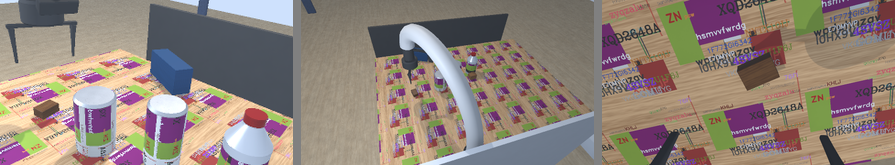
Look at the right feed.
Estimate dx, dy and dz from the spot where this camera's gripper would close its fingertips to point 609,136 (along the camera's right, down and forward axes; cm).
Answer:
(-21.6, 4.4, 15.6)

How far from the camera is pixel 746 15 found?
230 millimetres

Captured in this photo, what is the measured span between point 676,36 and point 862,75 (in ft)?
0.807

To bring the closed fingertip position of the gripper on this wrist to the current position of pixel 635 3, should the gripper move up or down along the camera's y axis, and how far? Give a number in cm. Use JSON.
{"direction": "up", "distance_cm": 12.9}

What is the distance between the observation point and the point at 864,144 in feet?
1.029

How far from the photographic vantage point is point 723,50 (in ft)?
0.811

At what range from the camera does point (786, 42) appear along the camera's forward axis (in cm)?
24.3

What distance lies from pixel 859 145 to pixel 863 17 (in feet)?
0.657

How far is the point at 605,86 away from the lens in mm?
268

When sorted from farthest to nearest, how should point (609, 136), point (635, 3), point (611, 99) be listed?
point (609, 136)
point (611, 99)
point (635, 3)

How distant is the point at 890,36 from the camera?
0.241 meters

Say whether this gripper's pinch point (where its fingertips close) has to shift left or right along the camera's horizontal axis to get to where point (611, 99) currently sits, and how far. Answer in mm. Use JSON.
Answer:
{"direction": "left", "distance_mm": 192}

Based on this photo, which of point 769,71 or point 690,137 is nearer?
point 769,71

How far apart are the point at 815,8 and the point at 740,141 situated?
21.5cm

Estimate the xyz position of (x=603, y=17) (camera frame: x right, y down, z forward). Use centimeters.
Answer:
(-16.9, -7.6, 23.0)

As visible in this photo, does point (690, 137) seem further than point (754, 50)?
Yes

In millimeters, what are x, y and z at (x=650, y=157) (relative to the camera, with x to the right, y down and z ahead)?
(-161, 124, 324)

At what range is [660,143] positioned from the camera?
1.020ft

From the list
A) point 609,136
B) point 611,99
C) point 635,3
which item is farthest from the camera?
point 609,136

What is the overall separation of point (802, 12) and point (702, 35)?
0.121 meters

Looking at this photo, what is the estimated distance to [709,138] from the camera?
30.7 centimetres

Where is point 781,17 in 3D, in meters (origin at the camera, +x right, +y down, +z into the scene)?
(0.039, -0.076, 0.231)

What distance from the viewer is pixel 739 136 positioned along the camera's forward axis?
0.306 m

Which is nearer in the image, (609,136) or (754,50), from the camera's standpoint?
(754,50)

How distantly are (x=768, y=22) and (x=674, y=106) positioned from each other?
174 mm

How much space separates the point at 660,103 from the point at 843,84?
0.841 ft

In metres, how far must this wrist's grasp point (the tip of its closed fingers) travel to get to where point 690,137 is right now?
0.188
